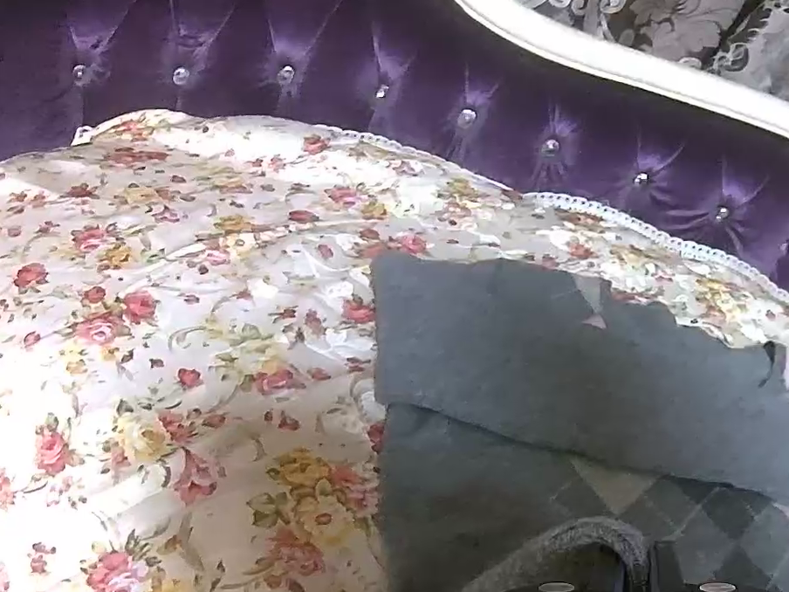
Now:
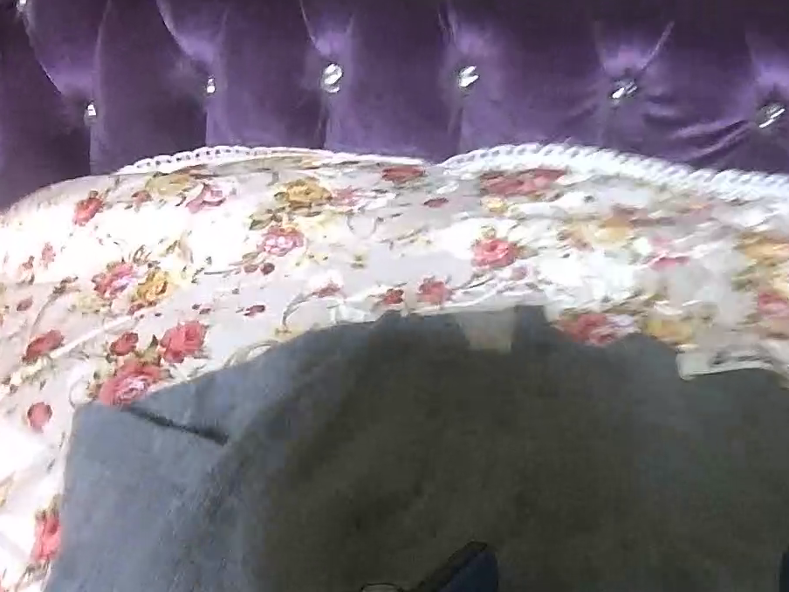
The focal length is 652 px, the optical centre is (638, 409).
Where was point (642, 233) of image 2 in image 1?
[650, 261]
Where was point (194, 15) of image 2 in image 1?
[394, 43]
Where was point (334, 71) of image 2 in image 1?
[469, 114]
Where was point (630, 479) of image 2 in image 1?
[657, 356]
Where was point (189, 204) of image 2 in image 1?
[394, 169]
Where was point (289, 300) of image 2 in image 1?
[471, 242]
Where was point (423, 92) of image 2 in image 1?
[523, 147]
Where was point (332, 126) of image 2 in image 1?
[459, 150]
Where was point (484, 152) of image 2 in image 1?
[551, 195]
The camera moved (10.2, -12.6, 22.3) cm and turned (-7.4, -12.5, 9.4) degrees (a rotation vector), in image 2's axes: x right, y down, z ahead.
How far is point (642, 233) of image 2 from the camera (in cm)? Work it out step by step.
Match in image 1: (650, 261)
Lens distortion: small
Corrected for the turn = (650, 261) rotated by (7.4, 12.5, -9.4) degrees = (765, 152)
Shift in x = 765 − 642 = 123 px
Pixels from centre = 765 − 638 = 127 px
Depth = (focal length × move right − pixels from centre × move ahead) ÷ shift = (652 × 10.2 − 127 × 22.3) ÷ 123 = (6650.4 − 2832.1) ÷ 123 = 3818.3 ÷ 123 = 31.0 cm
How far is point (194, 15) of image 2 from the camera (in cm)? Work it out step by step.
Match in image 1: (394, 43)
Lens distortion: too large to triangulate
Estimated depth ≈ 28.1 cm
